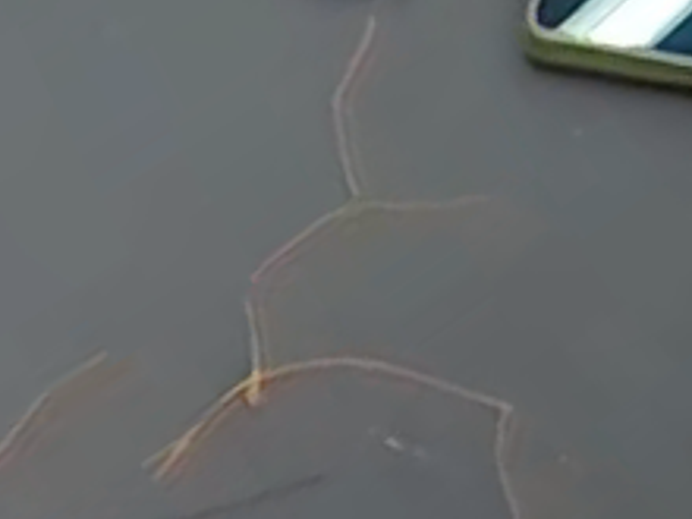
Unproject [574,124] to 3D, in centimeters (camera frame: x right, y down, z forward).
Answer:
(6.9, -4.1, 53.0)

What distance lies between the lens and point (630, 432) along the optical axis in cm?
45.8

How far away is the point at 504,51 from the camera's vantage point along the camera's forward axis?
0.550 m

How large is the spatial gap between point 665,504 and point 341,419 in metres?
0.086

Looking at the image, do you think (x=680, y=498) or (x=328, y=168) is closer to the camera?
(x=680, y=498)

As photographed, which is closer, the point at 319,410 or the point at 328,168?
the point at 319,410

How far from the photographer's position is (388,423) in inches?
17.99

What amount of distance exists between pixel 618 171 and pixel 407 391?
110mm

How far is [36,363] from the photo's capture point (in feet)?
1.864

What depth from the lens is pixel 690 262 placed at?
1.664 feet

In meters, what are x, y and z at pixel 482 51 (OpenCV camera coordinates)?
(0.043, -0.065, 0.552)

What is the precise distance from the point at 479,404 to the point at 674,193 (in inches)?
4.30

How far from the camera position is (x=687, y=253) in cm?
51.1

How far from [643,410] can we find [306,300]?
9.4 cm

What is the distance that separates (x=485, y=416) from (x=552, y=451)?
0.063 ft

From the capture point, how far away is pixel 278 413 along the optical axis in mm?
458

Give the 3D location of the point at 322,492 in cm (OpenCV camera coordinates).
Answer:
(-0.6, 6.0, 44.9)

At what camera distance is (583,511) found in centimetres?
43.7

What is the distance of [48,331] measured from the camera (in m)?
0.564

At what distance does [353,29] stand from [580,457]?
0.175 m
